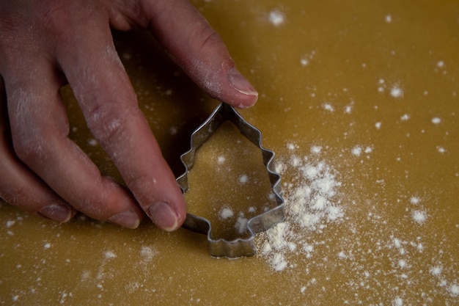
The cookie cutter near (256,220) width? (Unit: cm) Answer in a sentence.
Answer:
Measured across, the cookie cutter near (256,220) comes to 3.7 cm.
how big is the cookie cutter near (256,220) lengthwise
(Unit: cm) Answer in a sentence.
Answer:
The overall length of the cookie cutter near (256,220) works out to 5.9 cm.
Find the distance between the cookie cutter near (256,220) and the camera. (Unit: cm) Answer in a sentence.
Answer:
Along the camera's viewing axis, the cookie cutter near (256,220) is 27.1 cm out.
